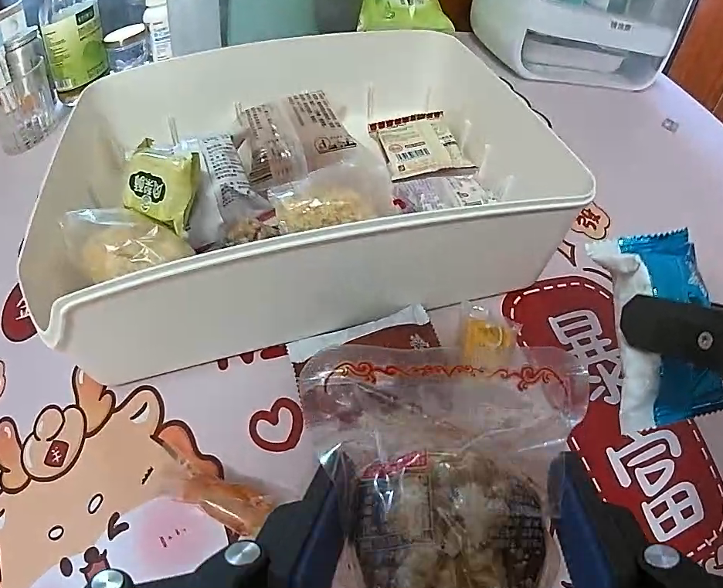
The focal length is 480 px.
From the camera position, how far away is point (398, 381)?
11.3 cm

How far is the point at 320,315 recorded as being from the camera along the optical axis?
257 millimetres

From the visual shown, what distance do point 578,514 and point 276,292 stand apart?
177 mm

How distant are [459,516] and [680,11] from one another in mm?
677

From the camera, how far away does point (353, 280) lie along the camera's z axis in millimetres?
240

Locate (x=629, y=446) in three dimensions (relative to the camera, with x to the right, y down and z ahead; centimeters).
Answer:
(15.4, 8.8, 23.4)

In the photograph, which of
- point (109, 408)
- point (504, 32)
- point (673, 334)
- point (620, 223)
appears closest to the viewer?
point (673, 334)

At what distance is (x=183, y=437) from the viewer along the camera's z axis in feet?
0.774

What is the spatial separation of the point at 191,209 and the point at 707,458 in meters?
0.359

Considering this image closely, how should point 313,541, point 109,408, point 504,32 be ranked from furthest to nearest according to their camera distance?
1. point 504,32
2. point 109,408
3. point 313,541

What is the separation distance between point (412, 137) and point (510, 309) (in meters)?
0.176

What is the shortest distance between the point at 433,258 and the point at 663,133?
45.3cm

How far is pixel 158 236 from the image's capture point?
0.846 feet

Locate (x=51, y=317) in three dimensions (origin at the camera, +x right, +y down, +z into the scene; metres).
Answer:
(-0.146, 0.006, 0.187)

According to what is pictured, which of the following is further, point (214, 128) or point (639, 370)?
point (214, 128)

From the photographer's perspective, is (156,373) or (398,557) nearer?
(398,557)

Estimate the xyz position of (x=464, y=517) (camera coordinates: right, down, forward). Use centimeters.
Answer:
(1.9, 4.4, 8.5)

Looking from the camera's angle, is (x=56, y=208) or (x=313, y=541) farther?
(x=56, y=208)

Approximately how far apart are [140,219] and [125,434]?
123mm

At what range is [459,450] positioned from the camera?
0.095 meters

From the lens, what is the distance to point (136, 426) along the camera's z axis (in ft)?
0.782

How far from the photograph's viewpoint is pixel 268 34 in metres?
0.489

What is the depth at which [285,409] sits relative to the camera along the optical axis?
0.249 metres
